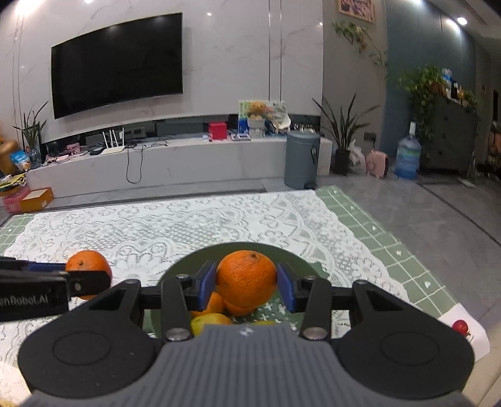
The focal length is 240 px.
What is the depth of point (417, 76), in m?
1.722
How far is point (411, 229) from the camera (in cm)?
123.7
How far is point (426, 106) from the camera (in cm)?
178.4
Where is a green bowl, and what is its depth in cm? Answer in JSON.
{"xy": [188, 265], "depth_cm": 29.4}
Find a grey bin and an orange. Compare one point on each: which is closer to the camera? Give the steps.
Grey bin: at (303, 146), depth ≈ 154.8 cm
Orange: at (86, 260), depth ≈ 15.2 cm
Compare the depths: 15.2 < 154.8
Closer: orange
